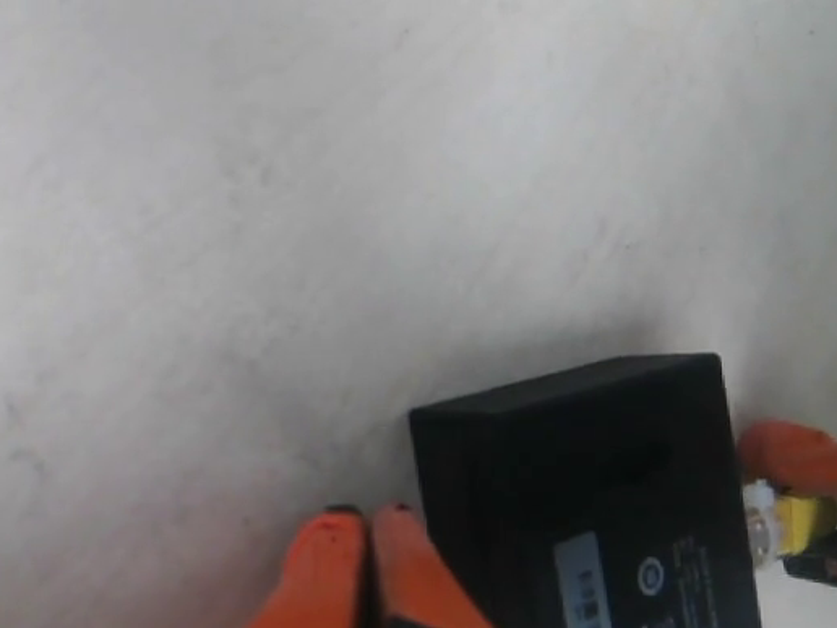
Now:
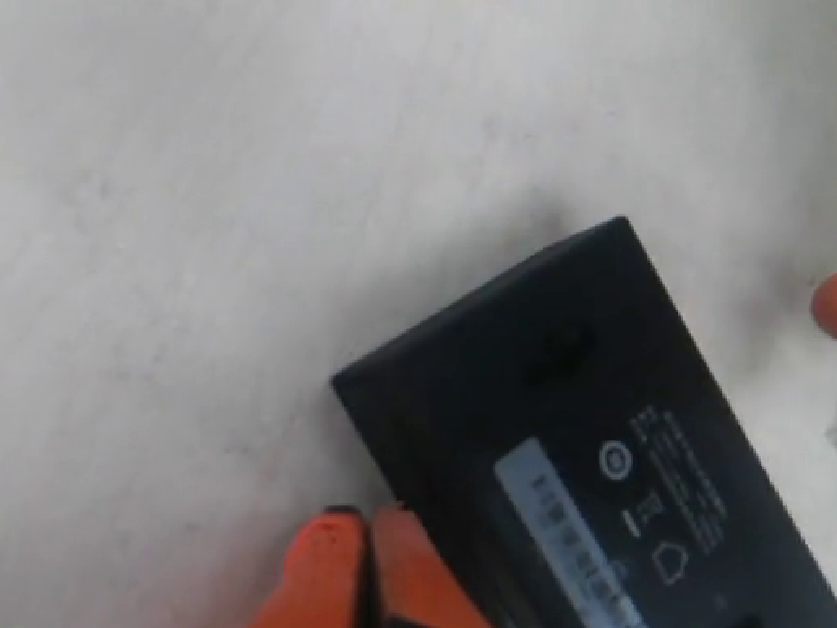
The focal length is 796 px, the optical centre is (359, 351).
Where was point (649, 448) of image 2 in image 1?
[680, 575]
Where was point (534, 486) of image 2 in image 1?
[580, 577]
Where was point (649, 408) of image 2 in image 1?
[690, 538]
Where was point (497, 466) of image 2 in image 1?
[556, 548]
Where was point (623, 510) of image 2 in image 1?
[644, 625]
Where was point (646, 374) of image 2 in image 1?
[696, 506]
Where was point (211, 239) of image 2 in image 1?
[342, 252]
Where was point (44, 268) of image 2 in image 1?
[191, 232]
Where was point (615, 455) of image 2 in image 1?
[652, 571]
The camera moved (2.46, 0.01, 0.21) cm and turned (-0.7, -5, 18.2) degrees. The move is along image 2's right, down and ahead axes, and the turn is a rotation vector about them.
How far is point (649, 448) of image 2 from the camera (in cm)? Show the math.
Match in image 1: (680, 575)
Lens distortion: small
With the camera's turn undone = (680, 575) rotated by (0.7, 5, -18.2) degrees = (818, 447)
Shift in x = 818 - 649 = 169 px
Pixels from centre = 818 - 359 = 459 px
Depth = (focal length * move right - pixels from centre * move ahead) / shift = (796 * 2.46 - 459 * 0.21) / 169 = (1958.16 - 96.39) / 169 = 1861.77 / 169 = 11.0 cm
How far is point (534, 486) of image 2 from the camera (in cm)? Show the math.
Match in image 1: (580, 577)
Lens distortion: small
With the camera's turn undone = (580, 577) rotated by (0.7, 5, -18.2) degrees = (716, 480)
Shift in x = 716 - 534 = 182 px
Pixels from centre = 716 - 359 = 357 px
Depth = (focal length * move right - pixels from centre * move ahead) / shift = (796 * 2.46 - 357 * 0.21) / 182 = (1958.16 - 74.97) / 182 = 1883.19 / 182 = 10.3 cm
